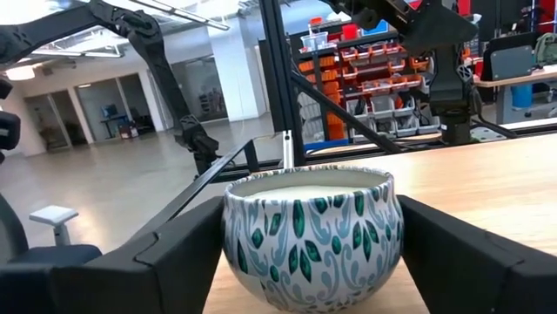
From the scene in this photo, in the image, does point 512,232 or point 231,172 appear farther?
point 231,172

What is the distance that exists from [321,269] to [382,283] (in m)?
0.02

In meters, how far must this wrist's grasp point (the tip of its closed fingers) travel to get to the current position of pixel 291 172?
0.02

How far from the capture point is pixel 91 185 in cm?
397.8

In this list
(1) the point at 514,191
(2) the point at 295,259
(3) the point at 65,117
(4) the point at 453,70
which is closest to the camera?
(2) the point at 295,259

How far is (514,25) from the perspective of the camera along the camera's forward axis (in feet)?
12.64

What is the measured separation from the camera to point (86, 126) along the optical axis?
16.897 ft

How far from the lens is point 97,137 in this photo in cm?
522.0

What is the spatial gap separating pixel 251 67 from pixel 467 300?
17.983 ft

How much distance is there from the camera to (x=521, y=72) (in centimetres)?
183.9

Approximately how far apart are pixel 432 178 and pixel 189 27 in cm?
554.7

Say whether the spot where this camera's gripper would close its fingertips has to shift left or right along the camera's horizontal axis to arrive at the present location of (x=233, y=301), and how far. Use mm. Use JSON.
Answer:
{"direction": "left", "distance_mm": 28}

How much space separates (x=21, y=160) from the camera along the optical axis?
4.99m

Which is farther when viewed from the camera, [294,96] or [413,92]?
[413,92]

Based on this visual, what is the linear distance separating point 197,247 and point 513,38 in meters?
2.45

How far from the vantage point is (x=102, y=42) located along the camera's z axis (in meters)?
4.88

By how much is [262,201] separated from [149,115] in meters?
5.85

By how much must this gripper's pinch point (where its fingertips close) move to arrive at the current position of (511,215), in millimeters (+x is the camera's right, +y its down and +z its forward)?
(93, 7, 16)

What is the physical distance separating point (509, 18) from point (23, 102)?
7.79 meters

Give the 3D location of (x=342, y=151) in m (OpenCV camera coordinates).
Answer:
(0.155, -0.019, 0.703)

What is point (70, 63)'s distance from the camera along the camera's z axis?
16.109 ft

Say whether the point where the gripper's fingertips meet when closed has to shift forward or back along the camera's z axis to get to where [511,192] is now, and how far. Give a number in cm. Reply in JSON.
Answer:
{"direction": "forward", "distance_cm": 3.5}

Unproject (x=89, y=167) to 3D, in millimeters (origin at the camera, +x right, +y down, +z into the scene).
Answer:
(-3188, 133, 4680)

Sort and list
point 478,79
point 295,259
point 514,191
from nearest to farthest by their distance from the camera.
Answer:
point 295,259, point 514,191, point 478,79

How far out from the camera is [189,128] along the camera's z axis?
67.3 centimetres

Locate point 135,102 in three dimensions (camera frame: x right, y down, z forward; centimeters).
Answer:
(-269.7, -105.2, 523.6)

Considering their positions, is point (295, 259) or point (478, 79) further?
point (478, 79)
